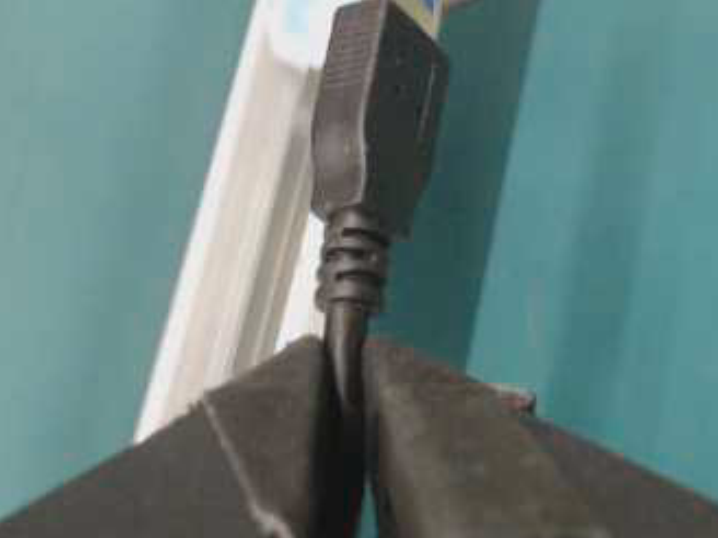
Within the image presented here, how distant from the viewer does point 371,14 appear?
0.164 meters

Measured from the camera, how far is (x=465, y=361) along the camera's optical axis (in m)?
0.240

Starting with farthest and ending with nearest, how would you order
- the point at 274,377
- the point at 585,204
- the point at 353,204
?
1. the point at 585,204
2. the point at 353,204
3. the point at 274,377

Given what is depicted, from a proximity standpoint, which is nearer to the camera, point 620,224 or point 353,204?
point 353,204

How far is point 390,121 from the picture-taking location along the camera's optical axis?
6.42 inches

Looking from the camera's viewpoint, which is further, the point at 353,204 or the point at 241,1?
the point at 241,1

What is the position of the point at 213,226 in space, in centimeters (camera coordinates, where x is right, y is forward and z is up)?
(-2.3, 22.2, 0.7)

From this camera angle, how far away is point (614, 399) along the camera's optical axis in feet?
0.796

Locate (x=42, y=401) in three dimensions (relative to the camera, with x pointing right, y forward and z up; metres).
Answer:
(-0.050, 0.223, -0.021)

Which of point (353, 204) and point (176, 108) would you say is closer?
point (353, 204)

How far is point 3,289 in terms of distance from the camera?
229mm

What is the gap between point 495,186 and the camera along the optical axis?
253 millimetres

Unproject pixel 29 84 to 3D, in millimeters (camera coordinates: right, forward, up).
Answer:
(-56, 243, 32)

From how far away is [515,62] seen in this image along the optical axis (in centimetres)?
26.3

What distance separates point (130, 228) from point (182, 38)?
38 millimetres

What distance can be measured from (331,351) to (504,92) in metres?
0.117

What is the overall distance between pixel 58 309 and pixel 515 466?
14.2 centimetres

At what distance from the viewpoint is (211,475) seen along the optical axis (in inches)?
3.90

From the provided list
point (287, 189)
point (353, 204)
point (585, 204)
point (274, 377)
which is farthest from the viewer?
point (585, 204)

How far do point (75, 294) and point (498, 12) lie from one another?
0.095 metres

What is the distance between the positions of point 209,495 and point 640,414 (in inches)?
6.29

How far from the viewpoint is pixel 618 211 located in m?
0.256

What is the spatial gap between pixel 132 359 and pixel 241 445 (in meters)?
0.123
